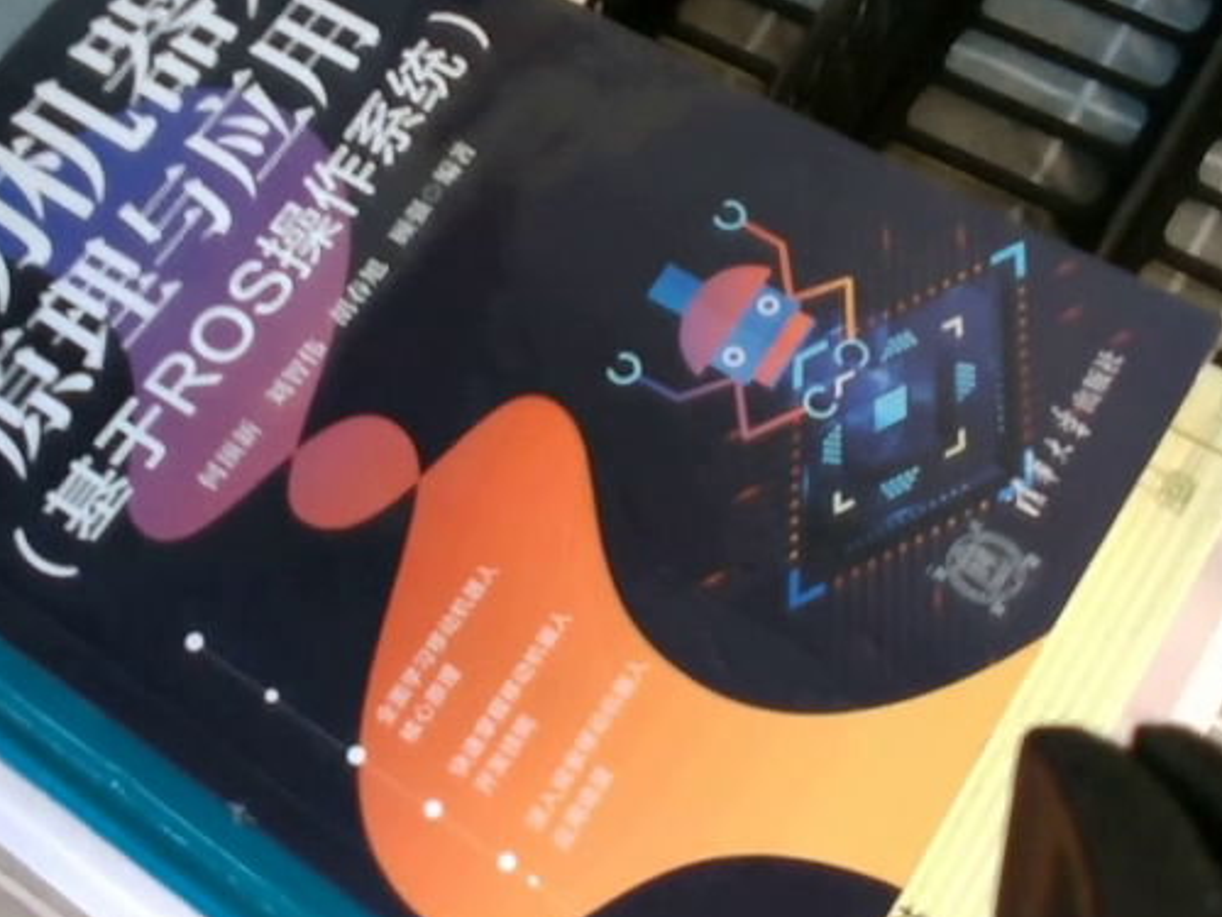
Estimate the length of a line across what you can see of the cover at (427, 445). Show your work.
Physical size ≈ 17.8 cm
Endpoints: (223, 802), (655, 49)
Size in pixels = sqrt((655 - 223)^2 + (802 - 49)^2) = 868 px
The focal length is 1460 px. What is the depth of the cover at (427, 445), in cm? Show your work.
Depth = focal length * physical size / size in pixels = 1460 * 17.8 / 868 = 29.9 cm
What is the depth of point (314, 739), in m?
0.263
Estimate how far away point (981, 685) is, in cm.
25.5
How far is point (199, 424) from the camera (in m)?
0.289
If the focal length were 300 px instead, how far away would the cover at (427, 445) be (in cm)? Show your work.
Depth = focal length * physical size / size in pixels = 300 * 17.8 / 868 = 6.2 cm
